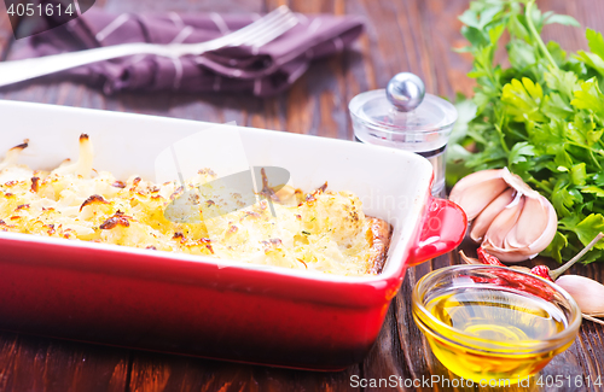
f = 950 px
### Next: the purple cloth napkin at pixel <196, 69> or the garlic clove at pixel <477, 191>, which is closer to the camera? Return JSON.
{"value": "garlic clove"}

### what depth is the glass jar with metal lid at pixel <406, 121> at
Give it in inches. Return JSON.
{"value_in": 21.1}

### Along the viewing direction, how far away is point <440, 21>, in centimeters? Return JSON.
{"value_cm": 77.7}

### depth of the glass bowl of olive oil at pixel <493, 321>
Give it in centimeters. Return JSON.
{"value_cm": 41.9}

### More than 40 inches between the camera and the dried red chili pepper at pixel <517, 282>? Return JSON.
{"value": false}

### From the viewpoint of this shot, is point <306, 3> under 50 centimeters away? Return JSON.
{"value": false}

